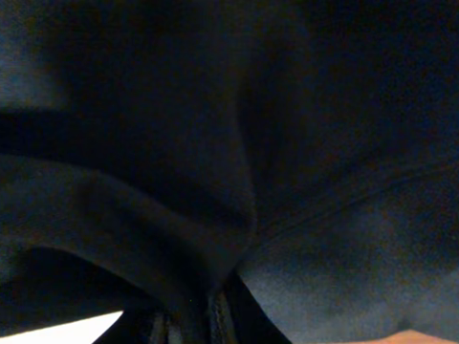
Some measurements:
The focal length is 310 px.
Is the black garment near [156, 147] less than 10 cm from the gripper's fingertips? Yes
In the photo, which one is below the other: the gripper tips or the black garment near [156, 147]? The gripper tips
